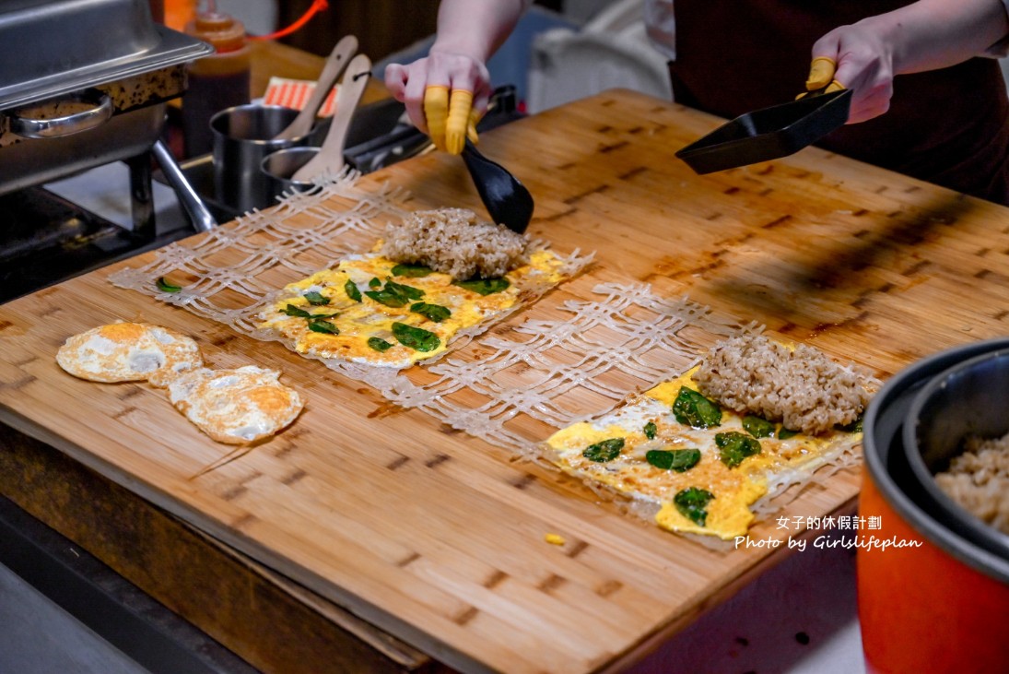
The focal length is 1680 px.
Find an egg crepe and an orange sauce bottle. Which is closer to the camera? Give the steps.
Egg crepe: pixel (692, 459), depth ≈ 121.1 cm
Orange sauce bottle: pixel (214, 77), depth ≈ 176.4 cm
Compare the depths: 121.1 < 176.4
Answer: egg crepe
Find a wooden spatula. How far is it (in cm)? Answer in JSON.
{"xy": [339, 121], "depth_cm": 160.6}
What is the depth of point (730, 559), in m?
1.131
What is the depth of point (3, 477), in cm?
126.7
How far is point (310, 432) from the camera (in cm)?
123.3
